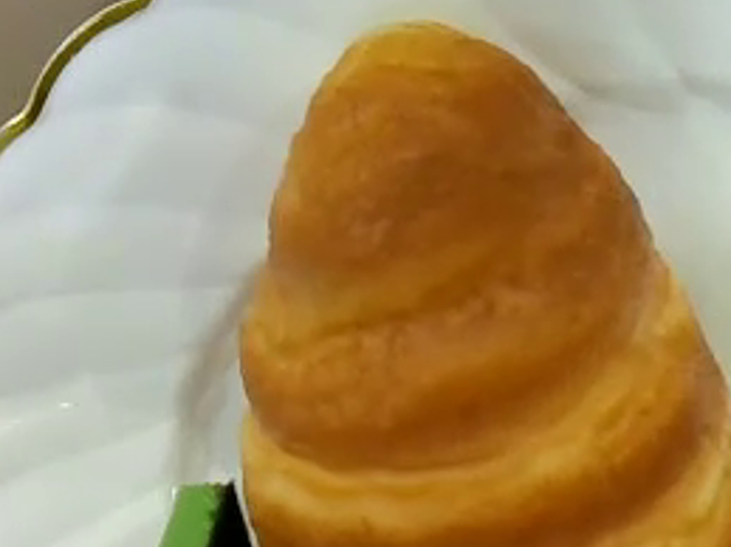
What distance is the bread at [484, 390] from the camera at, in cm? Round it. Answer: 10cm.
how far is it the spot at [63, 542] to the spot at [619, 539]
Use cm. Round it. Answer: 10cm.
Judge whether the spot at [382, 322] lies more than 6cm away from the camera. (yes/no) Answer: Yes.
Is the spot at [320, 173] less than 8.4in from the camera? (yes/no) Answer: Yes.
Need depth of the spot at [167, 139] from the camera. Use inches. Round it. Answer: 5in.
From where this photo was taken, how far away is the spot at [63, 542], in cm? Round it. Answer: 16cm.
